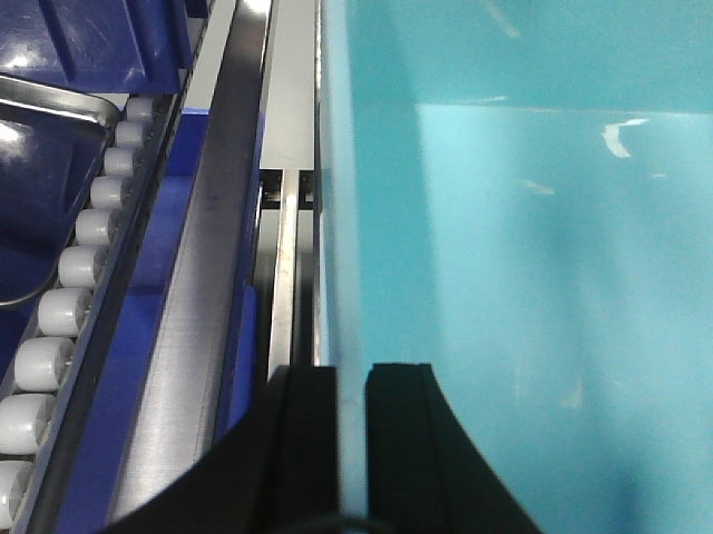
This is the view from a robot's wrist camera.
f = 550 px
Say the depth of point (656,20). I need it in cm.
The camera sees point (656,20) at a depth of 20 centimeters.
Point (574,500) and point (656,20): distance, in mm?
The Euclidean distance from point (574,500) to point (656,20) measures 170 millimeters.
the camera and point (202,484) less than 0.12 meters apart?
Yes.
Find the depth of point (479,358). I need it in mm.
Along the camera's viewing axis, point (479,358) is 203 millimeters out.
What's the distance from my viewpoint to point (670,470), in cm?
In this image, the depth of point (670,470) is roughly 19 centimeters.
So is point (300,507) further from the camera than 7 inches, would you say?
No.
